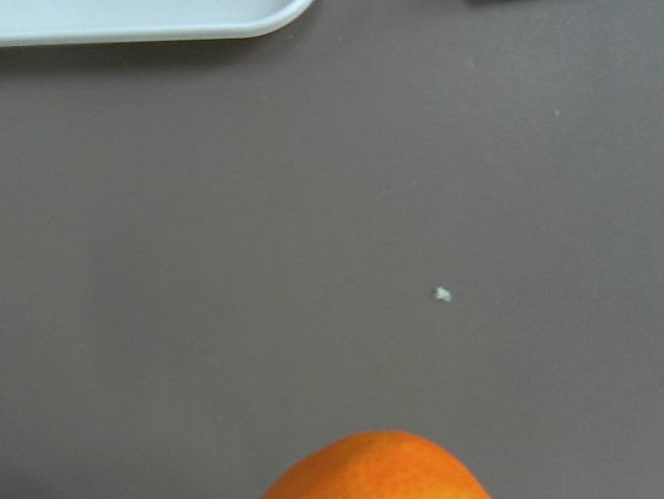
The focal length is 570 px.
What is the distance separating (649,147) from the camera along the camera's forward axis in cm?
20.9

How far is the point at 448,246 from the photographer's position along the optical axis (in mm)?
215

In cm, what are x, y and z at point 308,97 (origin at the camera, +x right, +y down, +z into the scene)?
(-0.9, -6.0, 22.8)

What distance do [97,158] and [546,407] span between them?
7.88 inches

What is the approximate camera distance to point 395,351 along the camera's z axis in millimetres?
214

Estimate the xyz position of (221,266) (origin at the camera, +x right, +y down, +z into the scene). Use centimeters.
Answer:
(-4.4, 0.7, 22.6)

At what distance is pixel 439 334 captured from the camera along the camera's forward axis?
0.212m

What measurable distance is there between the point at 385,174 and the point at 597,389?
0.356ft

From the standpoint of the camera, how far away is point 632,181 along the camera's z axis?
0.209 metres

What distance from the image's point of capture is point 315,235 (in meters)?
0.222

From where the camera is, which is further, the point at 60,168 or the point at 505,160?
the point at 60,168

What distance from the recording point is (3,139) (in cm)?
24.4

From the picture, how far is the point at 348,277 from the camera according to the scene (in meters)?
0.219

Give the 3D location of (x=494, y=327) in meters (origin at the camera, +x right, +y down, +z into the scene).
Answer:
(0.059, 0.028, 0.210)

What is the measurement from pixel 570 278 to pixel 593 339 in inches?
0.90

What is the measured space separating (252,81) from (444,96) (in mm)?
77

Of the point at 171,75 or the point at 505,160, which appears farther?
the point at 171,75

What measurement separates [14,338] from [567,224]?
0.729 feet

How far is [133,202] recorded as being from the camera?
23.3 cm

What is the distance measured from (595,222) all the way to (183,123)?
16.4 centimetres

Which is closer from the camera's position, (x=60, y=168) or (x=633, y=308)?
(x=633, y=308)
